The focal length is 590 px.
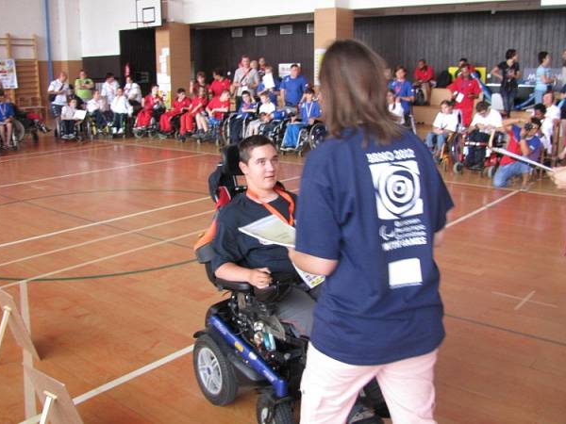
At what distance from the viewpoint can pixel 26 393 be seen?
2.98m

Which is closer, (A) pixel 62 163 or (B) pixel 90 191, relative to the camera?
(B) pixel 90 191

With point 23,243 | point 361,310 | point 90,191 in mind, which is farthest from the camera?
point 90,191

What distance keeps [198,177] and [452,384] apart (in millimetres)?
6458

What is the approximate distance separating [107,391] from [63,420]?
2.02 ft

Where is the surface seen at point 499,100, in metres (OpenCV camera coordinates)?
(4.25, -2.20, 11.55)

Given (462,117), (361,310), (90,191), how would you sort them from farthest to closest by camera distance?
(462,117), (90,191), (361,310)

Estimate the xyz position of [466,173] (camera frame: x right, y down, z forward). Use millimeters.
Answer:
(2883, -600, 9247)

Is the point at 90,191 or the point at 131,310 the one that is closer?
the point at 131,310

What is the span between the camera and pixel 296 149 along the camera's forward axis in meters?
11.3

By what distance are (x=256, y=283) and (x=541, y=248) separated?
384 cm

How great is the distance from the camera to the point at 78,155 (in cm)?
1141

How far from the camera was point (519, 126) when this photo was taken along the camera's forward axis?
918 cm

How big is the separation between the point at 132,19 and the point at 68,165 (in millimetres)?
9408

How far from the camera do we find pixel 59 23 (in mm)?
20570

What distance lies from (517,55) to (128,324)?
1216 centimetres

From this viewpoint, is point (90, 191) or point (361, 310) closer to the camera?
point (361, 310)

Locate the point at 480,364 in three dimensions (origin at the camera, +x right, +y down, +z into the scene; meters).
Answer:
(1.07, 0.82, 3.19)

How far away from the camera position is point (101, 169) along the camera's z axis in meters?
9.80

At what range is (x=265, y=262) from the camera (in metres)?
2.57

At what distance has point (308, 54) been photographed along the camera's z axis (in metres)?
16.6

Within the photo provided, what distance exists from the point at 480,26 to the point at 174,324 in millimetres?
12275

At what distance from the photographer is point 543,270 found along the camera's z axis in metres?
4.67
